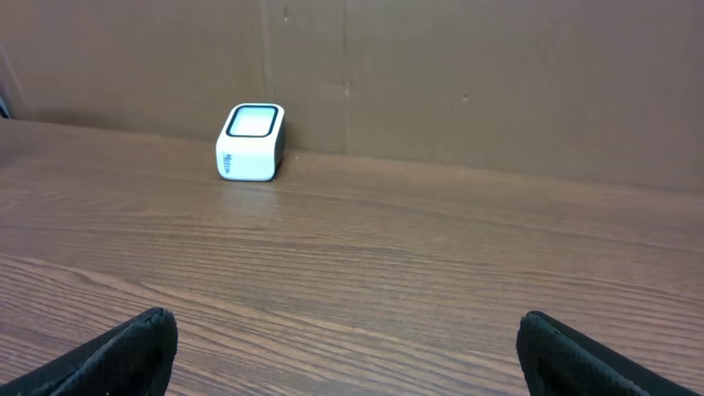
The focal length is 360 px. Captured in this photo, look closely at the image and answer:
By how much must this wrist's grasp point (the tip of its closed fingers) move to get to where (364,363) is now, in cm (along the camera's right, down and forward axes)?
(1.3, 9.7, 18.6)

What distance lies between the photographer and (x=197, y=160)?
62.0cm

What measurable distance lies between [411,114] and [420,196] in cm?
15.0

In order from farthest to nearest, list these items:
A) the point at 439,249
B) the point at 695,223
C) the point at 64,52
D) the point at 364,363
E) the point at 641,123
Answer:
the point at 64,52 > the point at 641,123 > the point at 695,223 > the point at 439,249 > the point at 364,363

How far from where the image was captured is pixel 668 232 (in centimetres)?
44.4

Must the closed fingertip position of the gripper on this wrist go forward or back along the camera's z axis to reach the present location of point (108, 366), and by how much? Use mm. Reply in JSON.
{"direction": "back", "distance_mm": 25}

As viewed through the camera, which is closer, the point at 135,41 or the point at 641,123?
the point at 641,123

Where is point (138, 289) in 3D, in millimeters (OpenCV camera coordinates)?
(-207, 92, 348)

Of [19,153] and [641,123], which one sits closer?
[641,123]

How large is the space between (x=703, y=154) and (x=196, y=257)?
69.6 centimetres

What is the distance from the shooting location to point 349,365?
0.918ft

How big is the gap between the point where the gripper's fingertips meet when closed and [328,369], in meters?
0.208

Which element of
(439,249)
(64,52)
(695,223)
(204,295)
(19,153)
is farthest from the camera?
(64,52)

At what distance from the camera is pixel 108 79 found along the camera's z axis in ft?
2.357

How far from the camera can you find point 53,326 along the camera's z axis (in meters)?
0.308

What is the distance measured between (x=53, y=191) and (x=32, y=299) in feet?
0.808

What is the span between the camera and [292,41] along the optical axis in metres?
0.581

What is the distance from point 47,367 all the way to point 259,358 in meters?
0.243

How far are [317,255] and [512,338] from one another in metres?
0.205

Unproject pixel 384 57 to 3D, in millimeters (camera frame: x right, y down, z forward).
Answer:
(56, -217, 556)

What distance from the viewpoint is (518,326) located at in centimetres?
31.4

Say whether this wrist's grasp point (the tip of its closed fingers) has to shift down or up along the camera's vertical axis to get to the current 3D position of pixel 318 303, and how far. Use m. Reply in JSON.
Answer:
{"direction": "down", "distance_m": 0.065}

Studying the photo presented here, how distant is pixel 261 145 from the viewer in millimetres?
525

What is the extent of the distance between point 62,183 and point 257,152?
0.308 meters

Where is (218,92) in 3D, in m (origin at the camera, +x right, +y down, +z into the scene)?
(-0.243, -0.193, 0.663)

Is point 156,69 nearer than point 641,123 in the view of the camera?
No

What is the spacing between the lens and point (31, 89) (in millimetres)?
786
